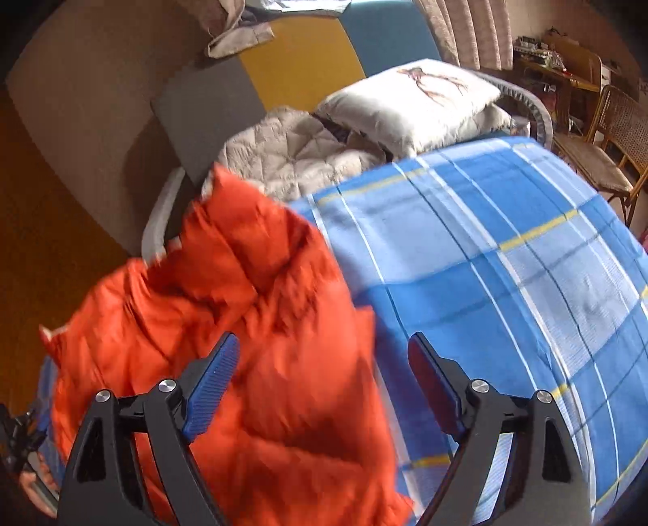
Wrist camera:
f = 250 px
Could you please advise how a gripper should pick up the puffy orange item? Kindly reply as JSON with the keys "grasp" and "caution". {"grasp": "Pinch a raised fold of the fabric and lift slowly", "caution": "Avoid snagging or tearing the thin, shiny fabric"}
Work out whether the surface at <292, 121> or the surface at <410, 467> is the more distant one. the surface at <292, 121>
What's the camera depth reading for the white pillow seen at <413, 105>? 0.464 meters
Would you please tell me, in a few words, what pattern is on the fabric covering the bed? Plaid with white and yellow lines
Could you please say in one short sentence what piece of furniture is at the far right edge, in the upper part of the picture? It is a wooden chair with a woven-looking back.
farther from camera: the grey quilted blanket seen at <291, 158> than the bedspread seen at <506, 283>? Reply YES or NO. YES
